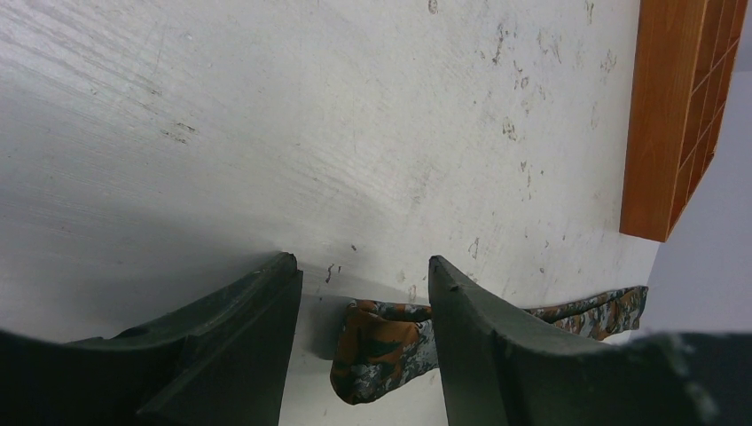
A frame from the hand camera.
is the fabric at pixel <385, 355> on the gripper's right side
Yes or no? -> yes
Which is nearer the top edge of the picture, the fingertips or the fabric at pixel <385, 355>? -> the fingertips
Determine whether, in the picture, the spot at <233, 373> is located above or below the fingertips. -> below
